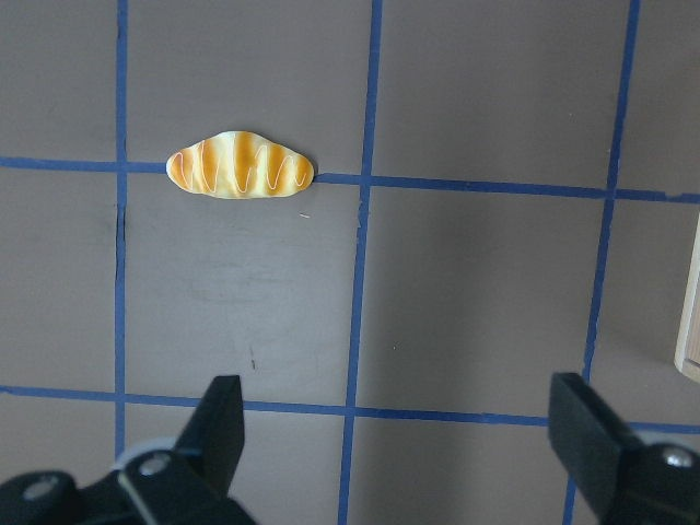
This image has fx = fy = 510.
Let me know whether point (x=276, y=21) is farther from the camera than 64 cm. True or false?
False

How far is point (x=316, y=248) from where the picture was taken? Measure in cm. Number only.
46.1

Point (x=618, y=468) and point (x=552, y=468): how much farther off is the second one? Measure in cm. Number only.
38.2

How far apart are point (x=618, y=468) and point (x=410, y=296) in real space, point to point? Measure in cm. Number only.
36.1

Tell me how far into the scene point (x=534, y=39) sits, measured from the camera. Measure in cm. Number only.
43.5

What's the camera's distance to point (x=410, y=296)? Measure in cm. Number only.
46.6

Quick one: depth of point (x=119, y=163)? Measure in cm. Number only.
45.2

